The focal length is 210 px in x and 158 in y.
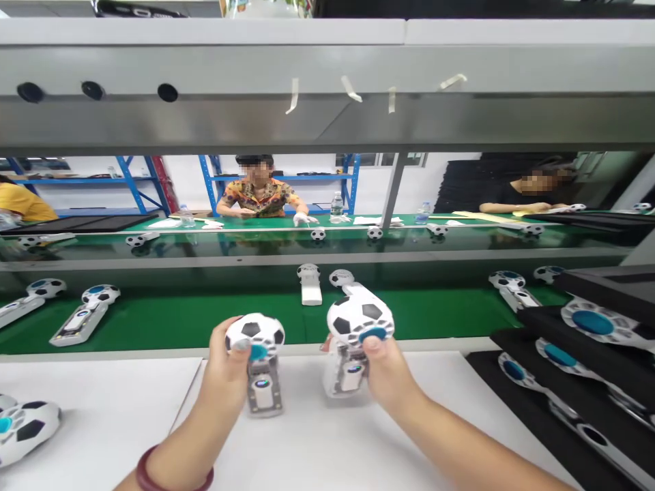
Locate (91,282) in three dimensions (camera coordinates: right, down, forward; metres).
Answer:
(-1.090, 0.227, 0.850)

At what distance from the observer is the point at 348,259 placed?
117.8 cm

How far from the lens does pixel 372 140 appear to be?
1064 millimetres

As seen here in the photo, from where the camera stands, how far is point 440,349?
1.274 ft

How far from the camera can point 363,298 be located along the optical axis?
0.716 feet

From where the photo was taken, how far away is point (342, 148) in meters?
1.25

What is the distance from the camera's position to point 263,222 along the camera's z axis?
1349mm

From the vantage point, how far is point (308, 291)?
51.1 centimetres

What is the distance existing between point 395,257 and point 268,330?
2.920ft

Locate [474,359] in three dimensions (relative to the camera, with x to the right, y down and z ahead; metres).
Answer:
(0.230, 0.239, 0.372)

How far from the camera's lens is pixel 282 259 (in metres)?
1.35

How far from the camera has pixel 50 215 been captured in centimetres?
130.1

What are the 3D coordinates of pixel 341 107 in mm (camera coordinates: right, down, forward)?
(60, -865, 1036)
